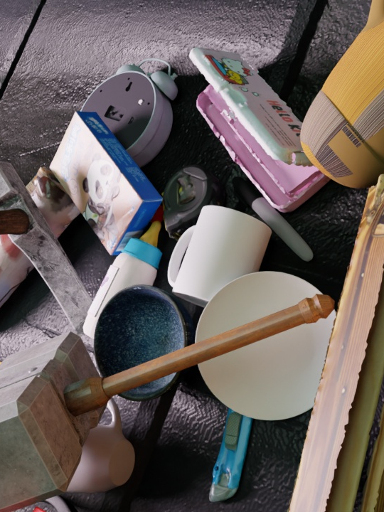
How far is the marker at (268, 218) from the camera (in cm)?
67.2
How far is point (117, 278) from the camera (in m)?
0.690
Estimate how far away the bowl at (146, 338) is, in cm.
65.9
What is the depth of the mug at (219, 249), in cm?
65.9
